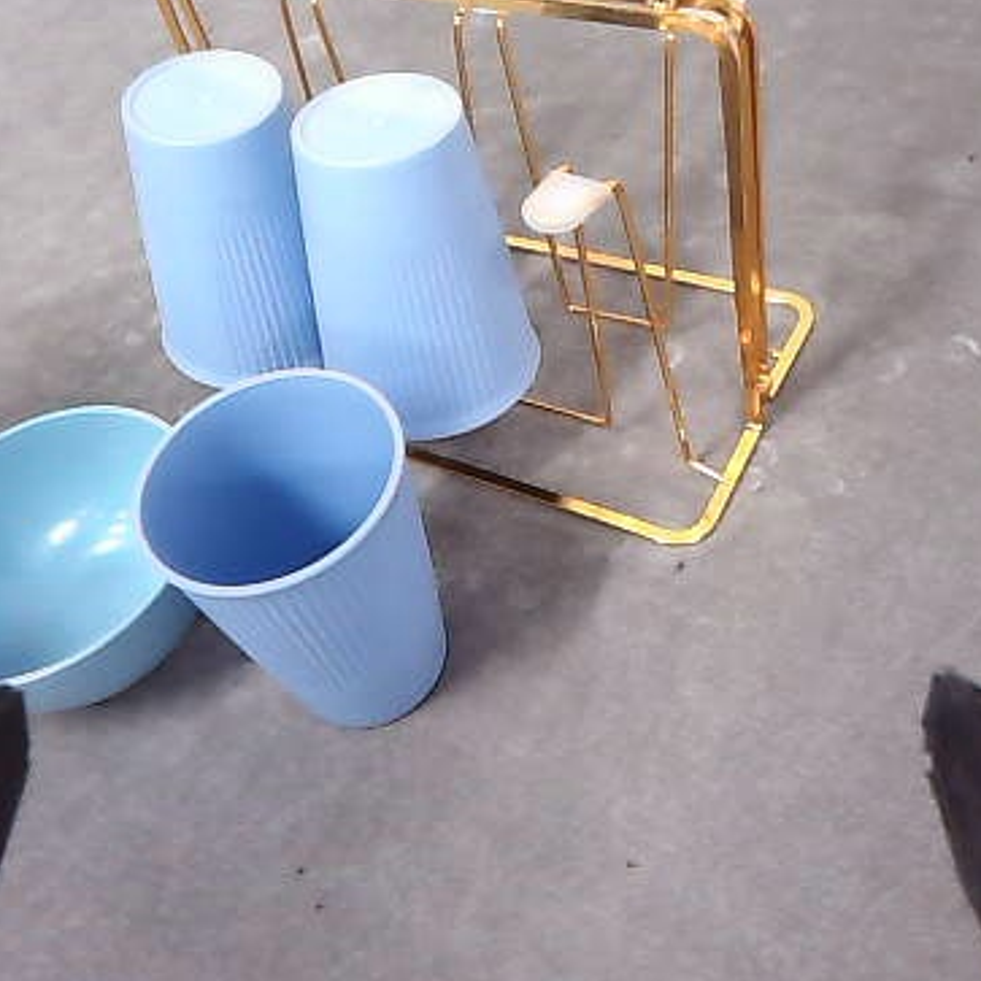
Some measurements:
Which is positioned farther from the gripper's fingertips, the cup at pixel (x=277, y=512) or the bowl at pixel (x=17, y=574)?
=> the bowl
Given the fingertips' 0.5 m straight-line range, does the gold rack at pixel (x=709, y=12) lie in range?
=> yes
